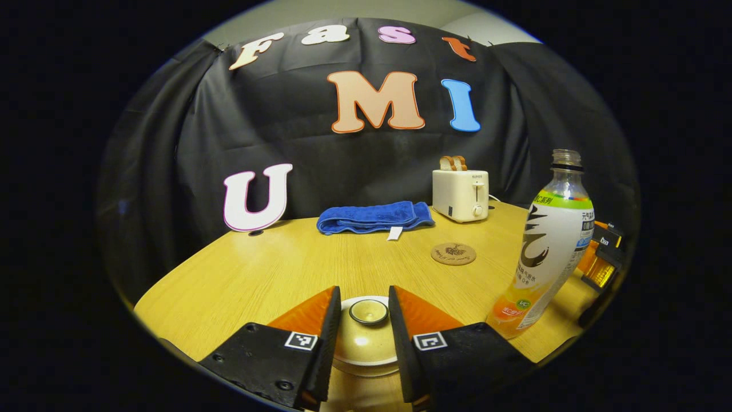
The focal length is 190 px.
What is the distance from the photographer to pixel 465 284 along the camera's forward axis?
232 mm

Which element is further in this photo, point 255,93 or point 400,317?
point 255,93

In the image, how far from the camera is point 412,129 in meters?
0.65

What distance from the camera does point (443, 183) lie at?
58.8cm

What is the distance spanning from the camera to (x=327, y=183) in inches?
28.49

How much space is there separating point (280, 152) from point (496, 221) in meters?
0.86

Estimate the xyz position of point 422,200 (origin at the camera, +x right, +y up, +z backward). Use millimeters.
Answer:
(238, 41, -751)

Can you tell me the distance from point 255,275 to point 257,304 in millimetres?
96

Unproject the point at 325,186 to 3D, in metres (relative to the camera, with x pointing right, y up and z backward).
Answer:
(-0.167, 0.102, -0.727)

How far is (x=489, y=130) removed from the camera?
0.67 m

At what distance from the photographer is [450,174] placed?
524mm

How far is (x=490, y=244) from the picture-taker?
34.9 cm

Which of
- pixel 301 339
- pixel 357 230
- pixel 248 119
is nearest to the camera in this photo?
pixel 301 339

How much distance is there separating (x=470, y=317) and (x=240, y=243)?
0.58 meters

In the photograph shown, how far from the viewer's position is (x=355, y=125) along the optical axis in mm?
613

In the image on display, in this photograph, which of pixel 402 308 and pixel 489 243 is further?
pixel 489 243

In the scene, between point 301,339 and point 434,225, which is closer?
point 301,339

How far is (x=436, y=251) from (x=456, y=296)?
0.15 m

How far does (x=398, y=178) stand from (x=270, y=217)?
52.4 cm

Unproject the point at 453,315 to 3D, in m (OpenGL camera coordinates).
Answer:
(0.108, -0.149, -0.170)

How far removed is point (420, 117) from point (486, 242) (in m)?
0.59

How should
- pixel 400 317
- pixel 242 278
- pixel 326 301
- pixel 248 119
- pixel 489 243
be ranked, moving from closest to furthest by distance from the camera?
1. pixel 400 317
2. pixel 326 301
3. pixel 242 278
4. pixel 489 243
5. pixel 248 119

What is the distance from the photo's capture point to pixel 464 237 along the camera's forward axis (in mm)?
406
